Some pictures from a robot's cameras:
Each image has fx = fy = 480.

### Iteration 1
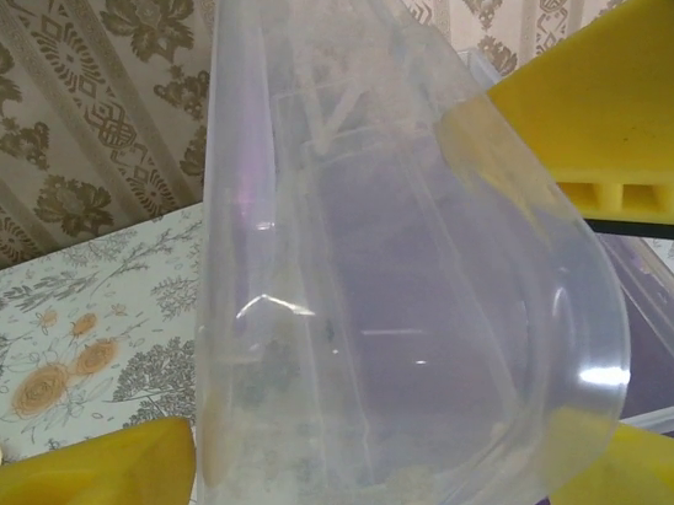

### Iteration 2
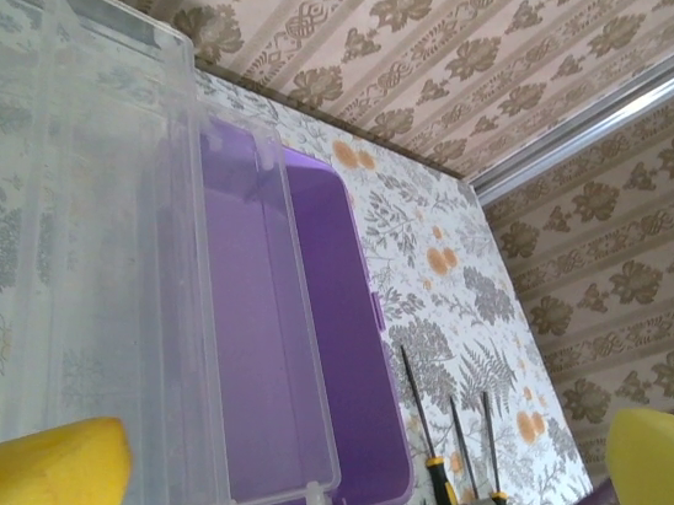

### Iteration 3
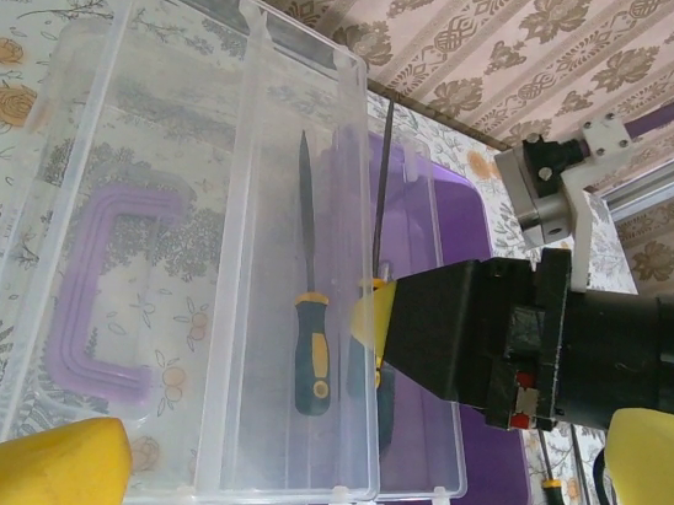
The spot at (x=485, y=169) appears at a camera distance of 58.2 cm.
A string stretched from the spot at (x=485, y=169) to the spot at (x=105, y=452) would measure 56.0 cm.
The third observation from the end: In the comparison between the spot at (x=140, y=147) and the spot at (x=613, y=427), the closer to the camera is the spot at (x=613, y=427).
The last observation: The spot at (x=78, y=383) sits 25.0 cm from the camera.
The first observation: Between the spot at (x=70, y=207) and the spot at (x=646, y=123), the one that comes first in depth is the spot at (x=646, y=123).
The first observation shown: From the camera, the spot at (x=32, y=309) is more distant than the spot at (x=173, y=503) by 32.4 cm.
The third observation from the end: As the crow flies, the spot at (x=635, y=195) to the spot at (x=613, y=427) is 5.2 cm.
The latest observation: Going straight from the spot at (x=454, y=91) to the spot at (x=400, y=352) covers 43.3 cm.
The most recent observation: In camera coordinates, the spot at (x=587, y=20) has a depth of 47.3 cm.
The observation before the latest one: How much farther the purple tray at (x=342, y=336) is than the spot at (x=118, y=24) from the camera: 13.5 cm.
